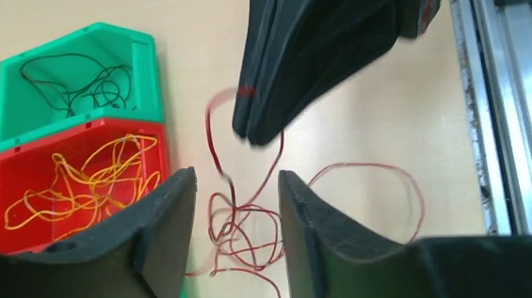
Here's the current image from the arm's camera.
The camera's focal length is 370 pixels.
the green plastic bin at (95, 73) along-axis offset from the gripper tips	0.279 m
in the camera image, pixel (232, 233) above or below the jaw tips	below
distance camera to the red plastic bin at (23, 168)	0.401 m
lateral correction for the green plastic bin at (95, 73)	0.192 m left
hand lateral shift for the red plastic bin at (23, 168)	0.243 m left
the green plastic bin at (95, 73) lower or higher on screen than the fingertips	higher
